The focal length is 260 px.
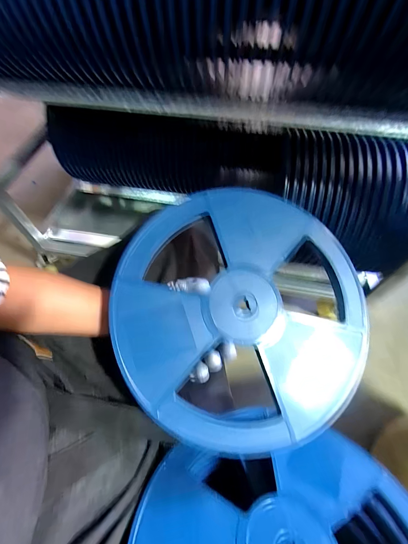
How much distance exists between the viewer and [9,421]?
0.663ft

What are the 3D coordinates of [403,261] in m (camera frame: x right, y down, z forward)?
(0.433, -0.024, 0.564)

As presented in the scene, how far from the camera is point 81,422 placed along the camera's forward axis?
28.2 cm

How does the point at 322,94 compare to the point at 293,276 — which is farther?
the point at 293,276

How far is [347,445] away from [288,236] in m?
0.30

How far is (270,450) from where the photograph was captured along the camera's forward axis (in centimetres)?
29.5

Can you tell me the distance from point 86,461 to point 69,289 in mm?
195

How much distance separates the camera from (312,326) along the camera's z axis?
0.33 metres

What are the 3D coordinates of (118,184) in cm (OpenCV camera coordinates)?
(-30.2, -30.7, 91.2)

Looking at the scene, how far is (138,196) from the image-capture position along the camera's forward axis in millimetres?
895

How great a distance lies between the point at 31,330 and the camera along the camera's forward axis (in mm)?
325

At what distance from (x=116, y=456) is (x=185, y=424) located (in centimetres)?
8.9

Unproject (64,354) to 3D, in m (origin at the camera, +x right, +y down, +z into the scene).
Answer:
(-0.190, 0.113, 0.353)

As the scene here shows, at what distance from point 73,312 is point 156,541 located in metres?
0.27

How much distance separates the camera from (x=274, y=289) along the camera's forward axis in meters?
0.34

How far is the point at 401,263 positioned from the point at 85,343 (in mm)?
649

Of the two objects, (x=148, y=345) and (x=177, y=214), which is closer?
(x=148, y=345)

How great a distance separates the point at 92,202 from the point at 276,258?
0.86 meters

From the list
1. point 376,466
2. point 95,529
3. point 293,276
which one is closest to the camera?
point 95,529

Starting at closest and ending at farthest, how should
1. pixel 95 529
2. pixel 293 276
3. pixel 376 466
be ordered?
pixel 95 529 < pixel 376 466 < pixel 293 276

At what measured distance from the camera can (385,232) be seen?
532 mm

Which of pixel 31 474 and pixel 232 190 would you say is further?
pixel 232 190

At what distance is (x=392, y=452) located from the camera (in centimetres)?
58.4
